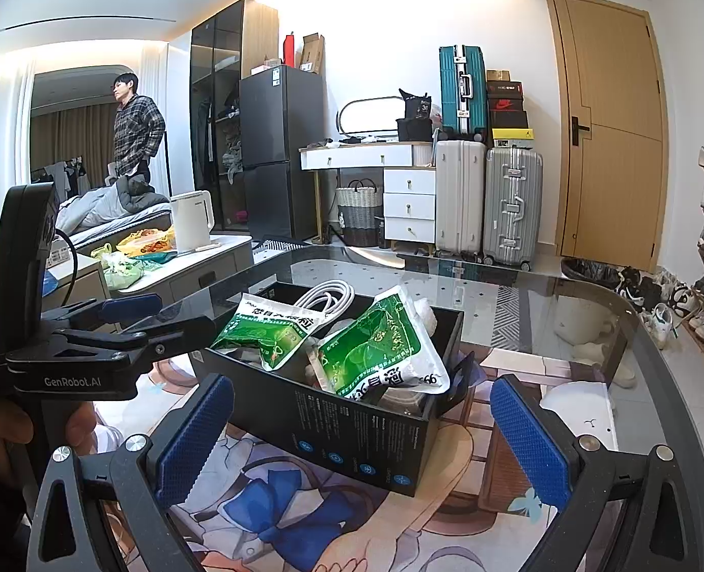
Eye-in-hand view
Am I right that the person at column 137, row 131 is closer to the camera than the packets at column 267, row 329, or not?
No

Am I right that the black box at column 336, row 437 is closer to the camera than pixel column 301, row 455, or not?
Yes

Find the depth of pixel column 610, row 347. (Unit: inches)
Approximately 11.3 in.

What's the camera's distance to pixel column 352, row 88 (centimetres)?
Estimated at 220.8 cm.

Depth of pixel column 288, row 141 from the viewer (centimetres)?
215.8 cm, roughly.

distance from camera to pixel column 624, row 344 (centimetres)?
I'd estimate 28.4 cm.

